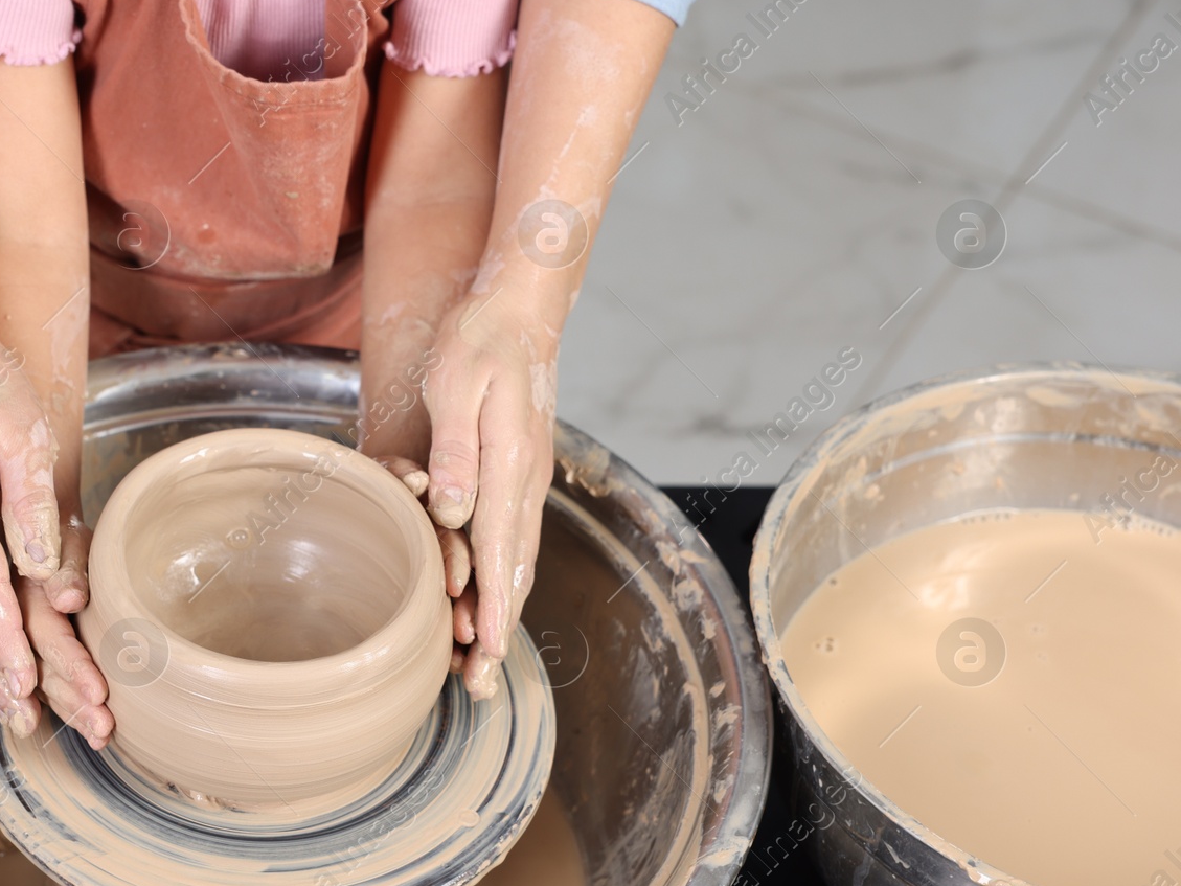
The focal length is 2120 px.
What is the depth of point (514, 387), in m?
0.935
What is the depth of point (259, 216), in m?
1.071
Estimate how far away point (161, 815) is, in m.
0.893
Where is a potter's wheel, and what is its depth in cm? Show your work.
Position in the image: (277, 848)
Endpoints: (12, 839), (539, 798)
Span in pixels = sqrt((539 - 12)^2 + (839 - 798)^2) = 529 px
Real span: about 22.2 cm
Depth = focal length * real span / span in pixels = 2120 * 22.2 / 529 = 89.0 cm
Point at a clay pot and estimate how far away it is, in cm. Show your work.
Position in the image: (266, 619)
Endpoints: (219, 432), (313, 814)
Span in pixels = sqrt((313 - 219)^2 + (814 - 432)^2) = 393 px
Real span: about 16.4 cm
Depth = focal length * real span / span in pixels = 2120 * 16.4 / 393 = 88.5 cm
